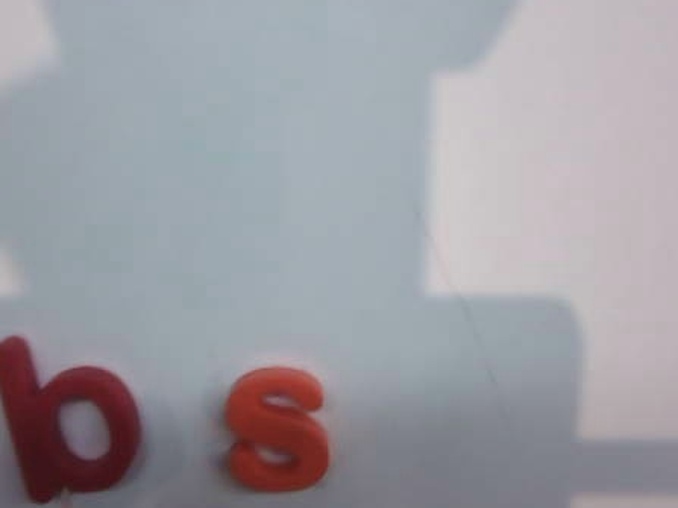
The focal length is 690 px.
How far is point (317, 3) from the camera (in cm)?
12.6
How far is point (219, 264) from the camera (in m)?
0.133
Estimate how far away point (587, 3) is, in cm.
12.7
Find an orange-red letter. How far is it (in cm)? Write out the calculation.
Pixel: (264, 423)
Opposite edges: (275, 367), (279, 490)
Size in the image = sqrt((279 - 275)^2 + (490 - 367)^2) = 123 px
True size: about 2.4 cm
Distance from the camera = focal length * true size / size in the image = 690 * 2.4 / 123 = 13.5 cm
